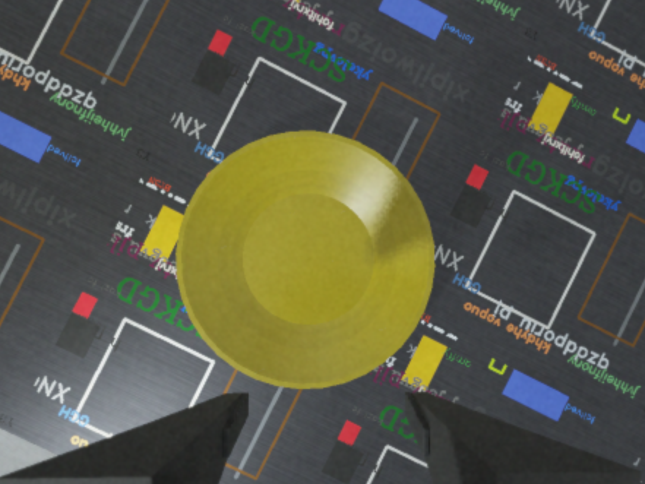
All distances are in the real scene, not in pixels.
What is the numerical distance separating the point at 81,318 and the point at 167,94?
0.146 m

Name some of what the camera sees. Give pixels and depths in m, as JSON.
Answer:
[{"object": "plate", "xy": [304, 259], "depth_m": 0.196}]

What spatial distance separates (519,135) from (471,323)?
124 millimetres

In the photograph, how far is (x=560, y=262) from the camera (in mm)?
197

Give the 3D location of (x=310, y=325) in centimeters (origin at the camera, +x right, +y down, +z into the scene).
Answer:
(-0.6, 5.1, 19.5)

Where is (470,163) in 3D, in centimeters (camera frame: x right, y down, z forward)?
(9.4, -5.0, 20.0)

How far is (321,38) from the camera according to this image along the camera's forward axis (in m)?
0.203

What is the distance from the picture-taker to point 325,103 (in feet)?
0.663

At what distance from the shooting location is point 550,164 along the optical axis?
19.9 cm

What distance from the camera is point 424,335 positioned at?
0.648 feet

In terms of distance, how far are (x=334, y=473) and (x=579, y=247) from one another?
21.2 cm

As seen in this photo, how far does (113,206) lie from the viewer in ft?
0.664

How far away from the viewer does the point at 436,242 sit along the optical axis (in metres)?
0.199

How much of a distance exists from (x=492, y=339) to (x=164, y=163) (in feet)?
0.762

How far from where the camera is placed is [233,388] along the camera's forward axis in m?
0.199
